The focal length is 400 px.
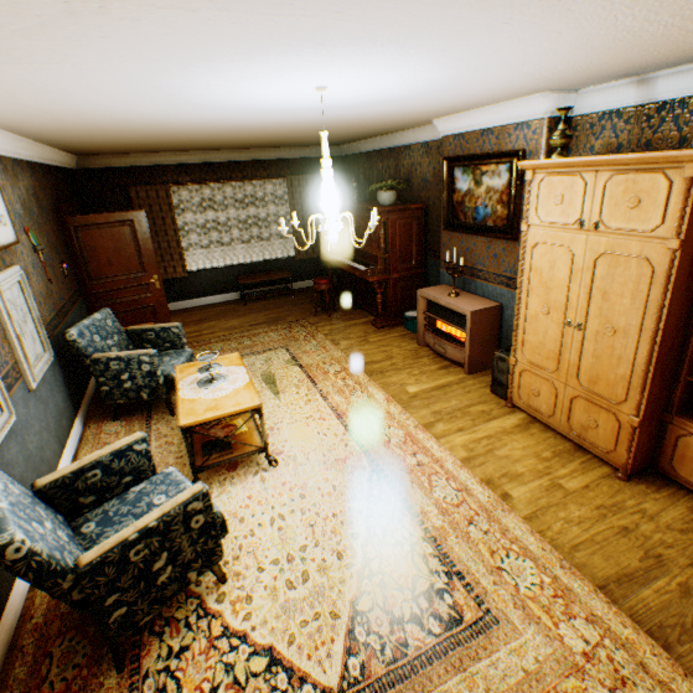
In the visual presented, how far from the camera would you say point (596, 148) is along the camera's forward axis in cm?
384

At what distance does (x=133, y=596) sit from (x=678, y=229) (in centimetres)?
397

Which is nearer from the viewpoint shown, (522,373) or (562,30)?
(562,30)

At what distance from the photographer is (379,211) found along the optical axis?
6.22m

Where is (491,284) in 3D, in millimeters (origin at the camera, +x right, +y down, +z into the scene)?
(1918, -831, 5181)

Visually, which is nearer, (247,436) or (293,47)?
(293,47)

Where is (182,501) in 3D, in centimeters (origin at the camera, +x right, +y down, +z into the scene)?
(-93, 87, 231)

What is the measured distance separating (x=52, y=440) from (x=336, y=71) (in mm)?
4058

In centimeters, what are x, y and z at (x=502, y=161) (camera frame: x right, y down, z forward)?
(181, -215, 448)

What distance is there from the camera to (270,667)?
232cm

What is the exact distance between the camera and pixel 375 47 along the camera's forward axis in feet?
6.69

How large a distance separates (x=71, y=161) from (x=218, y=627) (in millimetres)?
7726

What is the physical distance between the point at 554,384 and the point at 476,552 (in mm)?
1848

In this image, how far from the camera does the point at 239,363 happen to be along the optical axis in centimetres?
432

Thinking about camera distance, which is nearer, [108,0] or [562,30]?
[108,0]

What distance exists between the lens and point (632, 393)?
3.17 metres

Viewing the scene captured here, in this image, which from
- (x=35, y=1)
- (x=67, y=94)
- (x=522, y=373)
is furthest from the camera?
(x=522, y=373)

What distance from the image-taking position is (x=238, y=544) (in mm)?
3078

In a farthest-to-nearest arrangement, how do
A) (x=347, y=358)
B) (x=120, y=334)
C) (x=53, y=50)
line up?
(x=347, y=358) > (x=120, y=334) > (x=53, y=50)

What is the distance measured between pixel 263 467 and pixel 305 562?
1133 mm

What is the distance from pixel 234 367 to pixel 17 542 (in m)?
2.55

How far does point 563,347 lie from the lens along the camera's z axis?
368cm

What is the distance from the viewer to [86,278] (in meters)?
6.20
